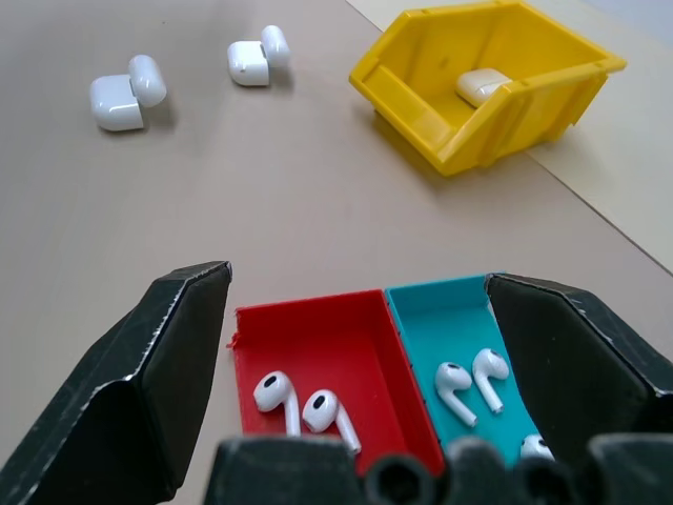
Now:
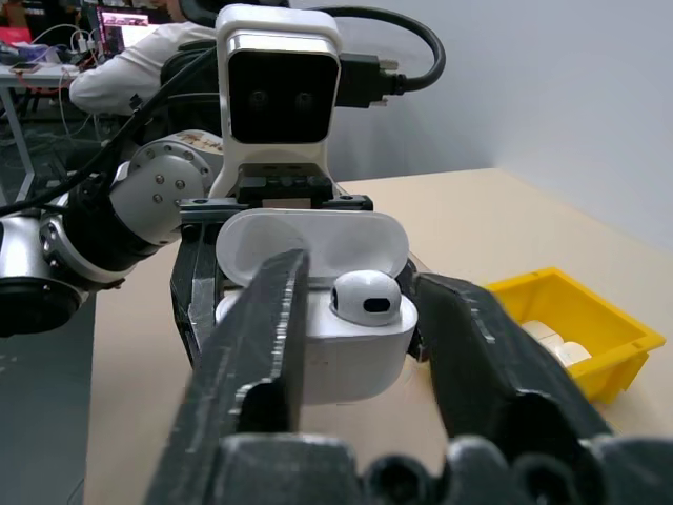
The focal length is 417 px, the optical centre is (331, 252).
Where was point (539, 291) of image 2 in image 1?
[499, 26]
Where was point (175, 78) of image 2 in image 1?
out of view
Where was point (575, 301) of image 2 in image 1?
[537, 34]
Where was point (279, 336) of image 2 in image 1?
on the gripper
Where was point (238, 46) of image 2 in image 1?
out of view
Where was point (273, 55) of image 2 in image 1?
out of view
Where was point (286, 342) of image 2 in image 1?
on the gripper
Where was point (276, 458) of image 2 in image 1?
on the gripper
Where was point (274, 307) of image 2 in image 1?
on the gripper
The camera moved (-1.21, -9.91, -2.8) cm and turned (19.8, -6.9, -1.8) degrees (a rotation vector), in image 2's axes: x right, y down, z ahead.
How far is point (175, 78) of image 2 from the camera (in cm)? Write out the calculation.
Match in image 1: out of view, so can't triangulate
Estimated depth: about 20.2 cm
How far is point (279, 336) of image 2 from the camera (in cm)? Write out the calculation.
Match in image 1: it moves with the camera, so can't triangulate
Estimated depth: about 6.3 cm
